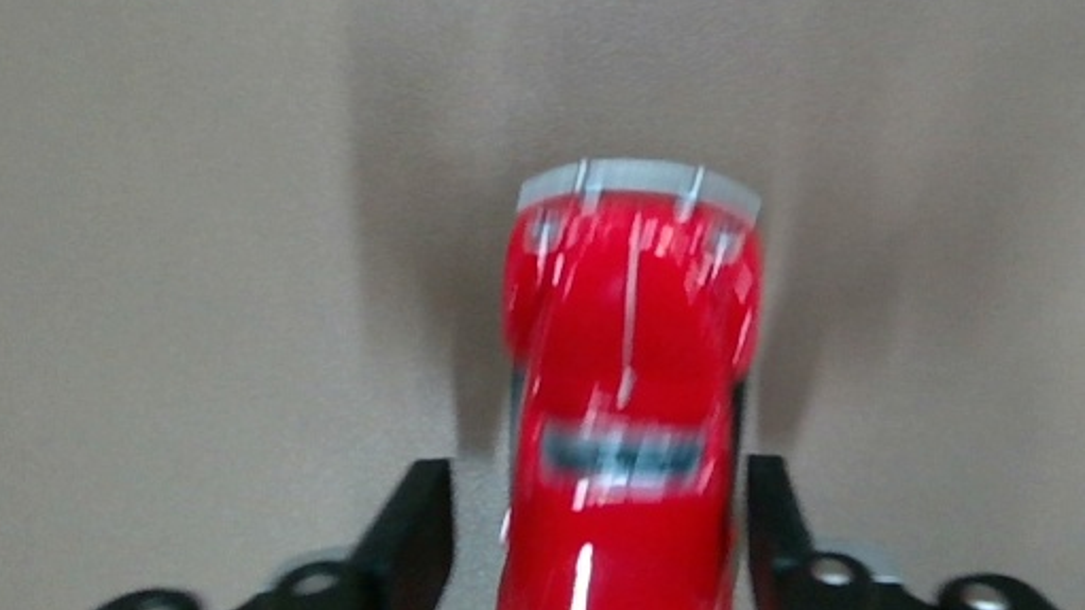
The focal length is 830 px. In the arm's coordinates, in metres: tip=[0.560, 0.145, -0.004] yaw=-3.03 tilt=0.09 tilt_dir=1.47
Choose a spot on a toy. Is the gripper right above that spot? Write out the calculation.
Toy: pixel (627, 368)
Where the gripper would land: (600, 497)
Offset right in the image: about 0.008 m
Offset up in the image: about 0.040 m
Image right, in the arm's axes = (cos(yaw), sin(yaw)) = (cos(-3.03), sin(-3.03)) = (-0.994, -0.111)
Image up, in the arm's axes = (-sin(yaw), cos(yaw)) = (0.111, -0.994)
Move = offset right * image right + offset up * image up = 0.008 * (-0.994, -0.111) + 0.040 * (0.111, -0.994) = (-0.004, -0.041) m
New position = tip + move = (0.560, 0.145) + (-0.004, -0.041) = (0.556, 0.104) m
Length of the move = sqrt((-0.004)^2 + (-0.041)^2) = 0.041 m
Lined up (within 0.02 m)? 0.041 >= 0.02, so no
